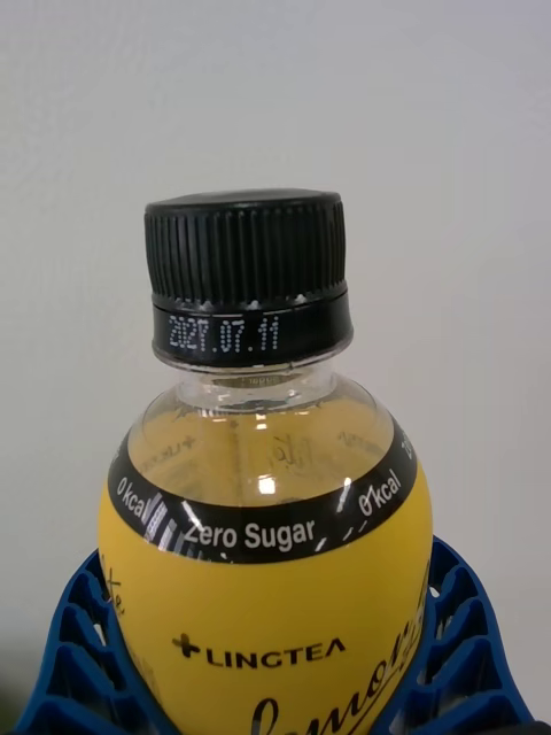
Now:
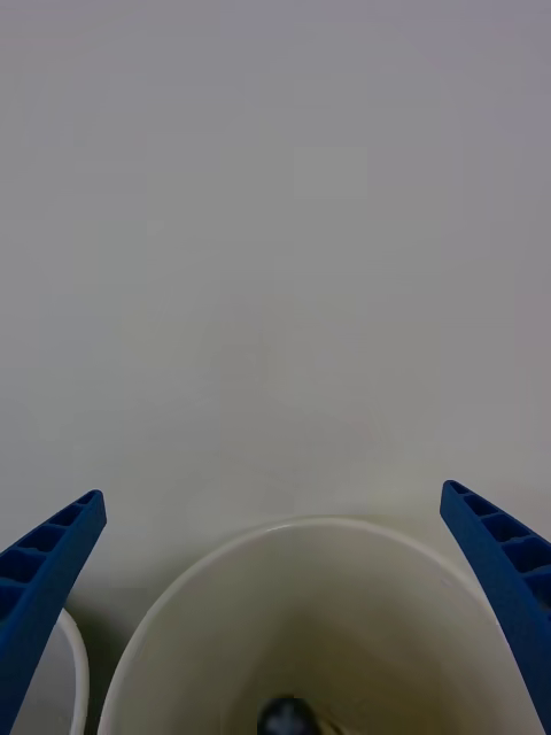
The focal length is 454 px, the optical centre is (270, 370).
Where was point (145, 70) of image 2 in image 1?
[130, 38]
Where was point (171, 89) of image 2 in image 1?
[160, 64]
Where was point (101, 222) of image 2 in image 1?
[60, 213]
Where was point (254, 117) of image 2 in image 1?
[255, 111]
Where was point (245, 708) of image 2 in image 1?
out of view
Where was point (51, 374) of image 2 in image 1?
out of view
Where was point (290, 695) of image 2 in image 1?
out of view
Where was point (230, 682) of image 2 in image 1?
out of view
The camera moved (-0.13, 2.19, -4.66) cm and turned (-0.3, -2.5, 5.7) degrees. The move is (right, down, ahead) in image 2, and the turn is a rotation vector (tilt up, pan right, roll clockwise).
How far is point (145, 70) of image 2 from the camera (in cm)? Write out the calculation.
In image 1: (130, 38)
Lens distortion: too large to triangulate
Estimated depth ≈ 28.6 cm
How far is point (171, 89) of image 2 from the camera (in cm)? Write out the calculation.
In image 1: (160, 64)
Lens distortion: too large to triangulate
Estimated depth ≈ 28.9 cm
